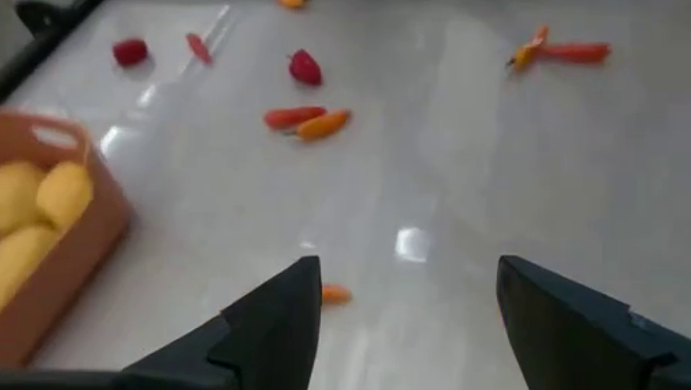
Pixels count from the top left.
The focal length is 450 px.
Prompt: So how far away from us is point (3, 189) in this picture?
A: 76.5 cm B: 35.5 cm
Response: B

Prompt: what depth is point (311, 159) at
A: 38.3 cm B: 8.0 cm C: 17.5 cm D: 83.9 cm
Response: A

Prompt: How far is point (339, 24) away from point (311, 159)?
A: 20.2 cm B: 10.7 cm
Response: A

